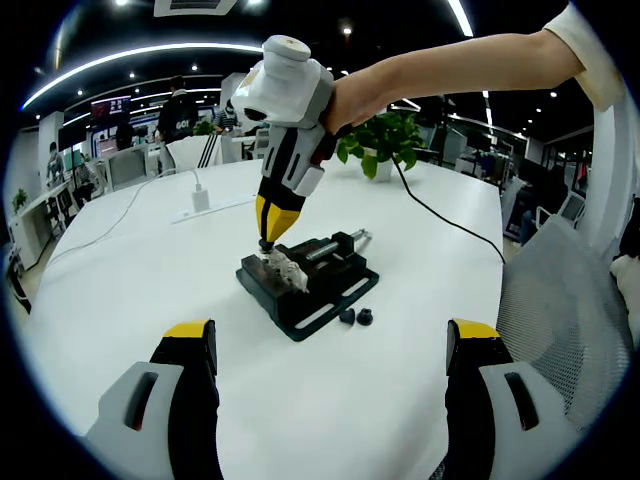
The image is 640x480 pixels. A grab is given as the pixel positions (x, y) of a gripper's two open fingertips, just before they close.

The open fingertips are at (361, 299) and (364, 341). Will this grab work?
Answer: Yes

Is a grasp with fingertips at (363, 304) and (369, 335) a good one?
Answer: Yes

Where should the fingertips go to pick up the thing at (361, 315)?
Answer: [[330, 314], [381, 318]]

